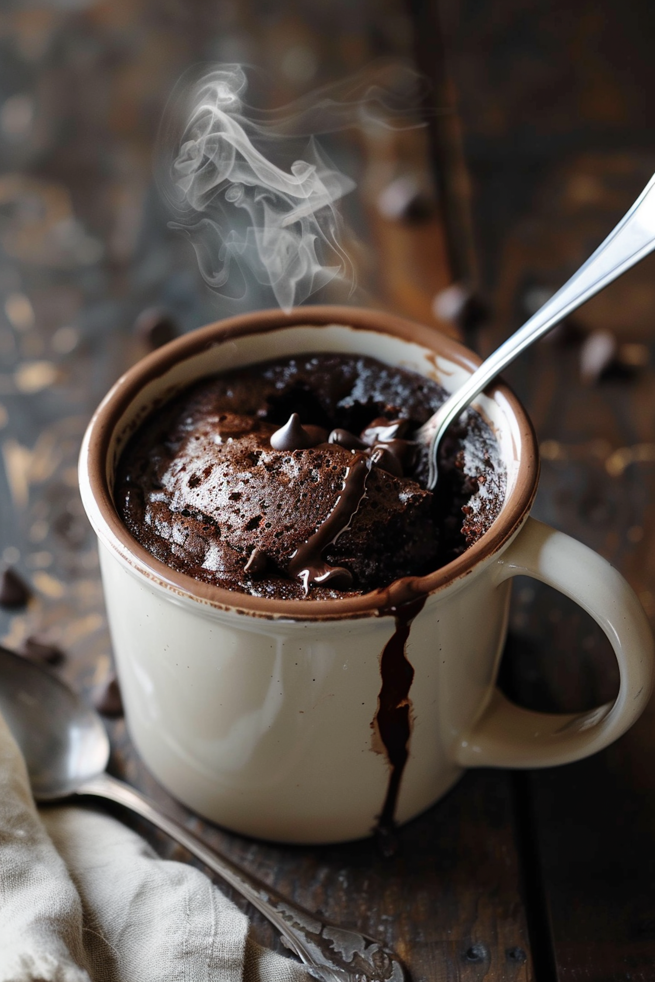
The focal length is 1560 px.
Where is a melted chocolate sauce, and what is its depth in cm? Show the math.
Position in the image: (395, 715)
Endpoints: (385, 854), (403, 605)
Span in the image = sqrt((403 - 385)**2 + (854 - 605)**2) = 250 px
Actual span ~ 4.8 cm
Distance from the camera = focal length * actual span / span in the image = 1560 * 4.8 / 250 = 30.0 cm
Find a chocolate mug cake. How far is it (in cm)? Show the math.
Position in the image: (305, 479)
Endpoints: (117, 482), (506, 476)
Span in the image = sqrt((506 - 117)**2 + (482 - 476)**2) = 389 px
Actual span ~ 7.8 cm
Distance from the camera = focal length * actual span / span in the image = 1560 * 7.8 / 389 = 31.3 cm
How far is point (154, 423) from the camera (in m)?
0.334
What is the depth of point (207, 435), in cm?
32.4
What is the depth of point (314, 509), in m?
0.303
